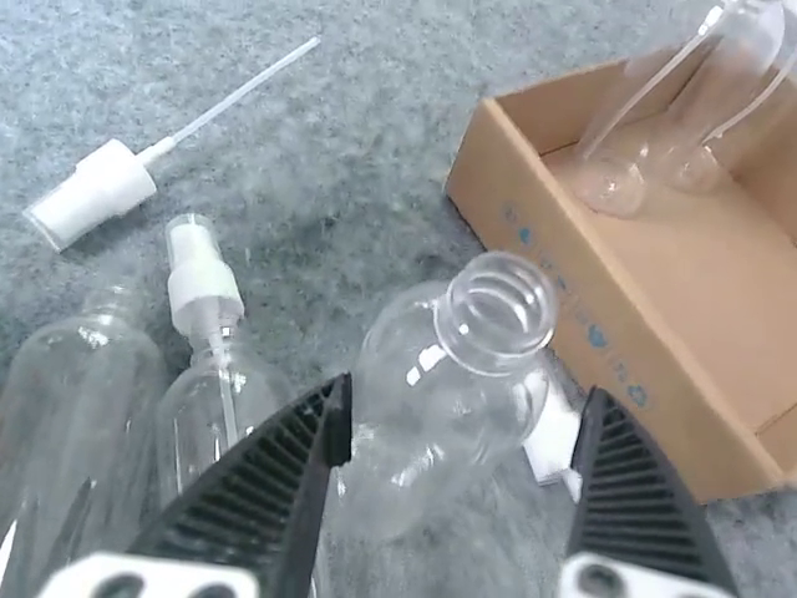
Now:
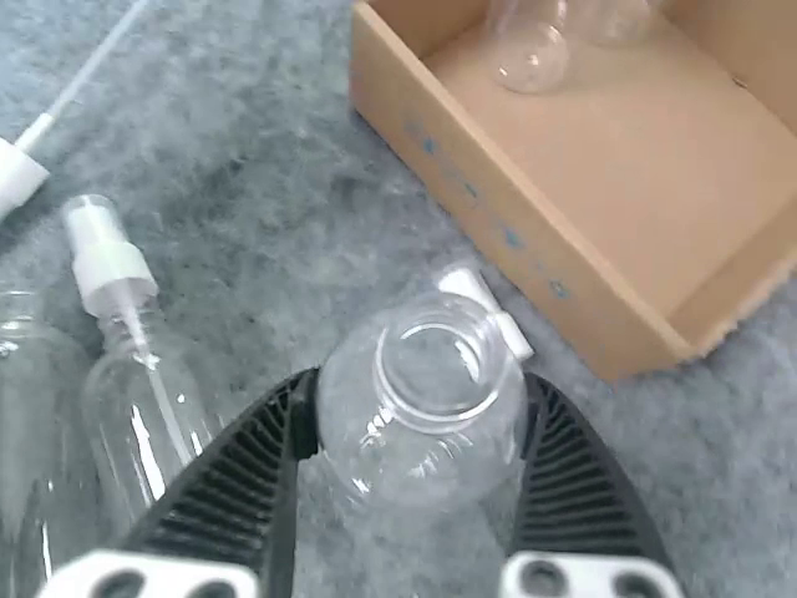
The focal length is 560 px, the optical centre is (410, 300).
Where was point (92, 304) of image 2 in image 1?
[180, 318]
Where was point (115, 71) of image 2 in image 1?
[234, 118]
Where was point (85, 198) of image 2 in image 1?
[191, 217]
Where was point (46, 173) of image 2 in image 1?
[154, 191]
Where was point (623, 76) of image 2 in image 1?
[692, 217]
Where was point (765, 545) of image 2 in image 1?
out of view
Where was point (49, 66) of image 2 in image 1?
[175, 102]
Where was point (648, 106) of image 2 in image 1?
[713, 248]
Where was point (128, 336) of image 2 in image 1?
[205, 356]
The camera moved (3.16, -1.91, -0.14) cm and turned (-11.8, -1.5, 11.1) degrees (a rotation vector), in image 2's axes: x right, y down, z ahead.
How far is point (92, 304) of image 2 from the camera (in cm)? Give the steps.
Same point in image 1: (180, 318)
Lens distortion: small
Without the rotation = (180, 318) rotated by (11.8, 1.5, -11.1) degrees = (192, 246)
Shift in x = 192 - 92 = 100 px
Pixels from centre = 192 - 410 = -218 px
Depth = (focal length * move right - pixels from centre * move ahead) / shift = (560 * 3.16 - (-218) * (-0.14)) / 100 = (1769.6 - 30.52) / 100 = 1739.08 / 100 = 17.4 cm
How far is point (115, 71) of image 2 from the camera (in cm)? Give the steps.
Same point in image 1: (234, 118)
Lens distortion: small
Without the rotation = (234, 118) rotated by (11.8, 1.5, -11.1) degrees = (189, 23)
Shift in x = 189 - 115 = 74 px
Pixels from centre = 189 - 410 = -221 px
Depth = (focal length * move right - pixels from centre * move ahead) / shift = (560 * 3.16 - (-221) * (-0.14)) / 74 = (1769.6 - 30.94) / 74 = 1738.66 / 74 = 23.5 cm
